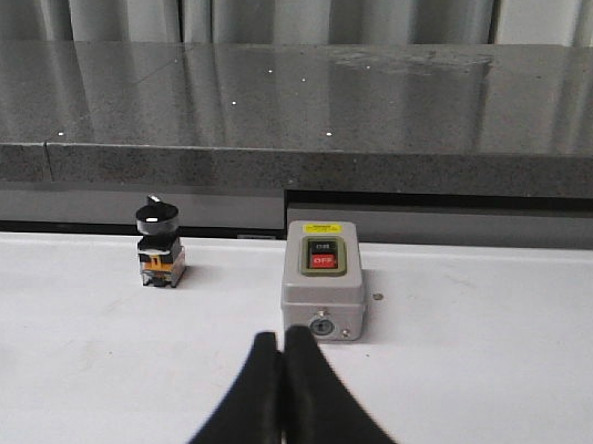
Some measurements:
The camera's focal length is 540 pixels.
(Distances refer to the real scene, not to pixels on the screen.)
For the log: distance between the point at x=169, y=23 and the point at x=574, y=357? Tell me briefly. The distance is about 0.912 m.
Relative to the camera, is the point at x=531, y=386 farther off than the point at x=169, y=23? Write 1 for yes and 0 for no. 0
Is the camera more than 1 m away from the point at x=165, y=128? Write 1 for yes and 0 for no. 0
Tell me if the point at x=285, y=183 is farther away than the point at x=574, y=357. Write 1 for yes and 0 for no. 1
When you look at this photo, can you tell me which of the two, the point at x=91, y=37 or the point at x=524, y=309, is positioned farther away from the camera that took it? Tell me briefly. The point at x=91, y=37, by depth.
how far apart the point at x=165, y=128 and the point at x=524, y=309
Tell me briefly. Close to 0.369 m.
The point at x=531, y=386 and the point at x=91, y=37: distance? Tell me briefly. Estimated: 1.020 m.
